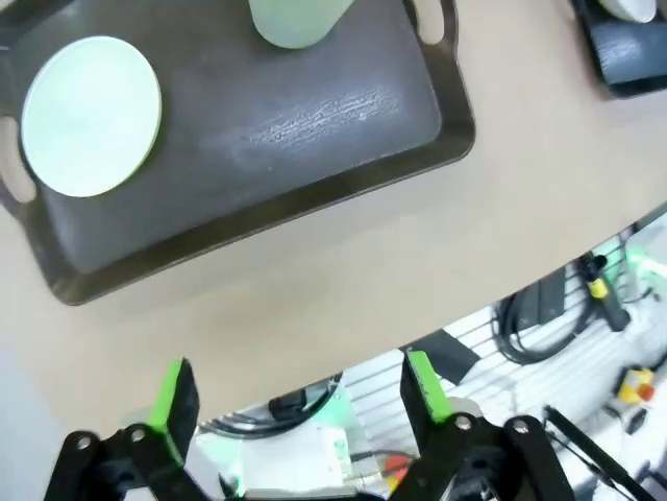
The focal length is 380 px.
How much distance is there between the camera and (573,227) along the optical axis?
0.363 m

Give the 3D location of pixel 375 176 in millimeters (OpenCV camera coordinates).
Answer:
(40, -65, 294)

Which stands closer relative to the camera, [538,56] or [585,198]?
[538,56]

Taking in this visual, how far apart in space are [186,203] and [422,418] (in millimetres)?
250

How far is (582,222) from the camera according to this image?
36.4cm

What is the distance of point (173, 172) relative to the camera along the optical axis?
0.283 metres

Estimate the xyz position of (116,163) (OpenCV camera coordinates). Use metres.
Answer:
(-0.147, -0.067, 0.233)

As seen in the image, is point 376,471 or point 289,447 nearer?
point 289,447

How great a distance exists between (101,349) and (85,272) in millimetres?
78

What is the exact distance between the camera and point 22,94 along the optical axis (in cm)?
23.9

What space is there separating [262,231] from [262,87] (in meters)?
0.116

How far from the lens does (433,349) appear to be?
51.8 cm

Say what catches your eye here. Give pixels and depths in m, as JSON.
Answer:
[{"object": "trays", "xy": [314, 116], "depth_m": 0.290}]

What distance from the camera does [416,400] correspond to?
0.379 ft

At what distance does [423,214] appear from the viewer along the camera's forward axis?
12.98 inches

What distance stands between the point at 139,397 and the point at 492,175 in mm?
408

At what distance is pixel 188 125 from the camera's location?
27.6 cm

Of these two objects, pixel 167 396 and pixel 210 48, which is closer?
pixel 167 396
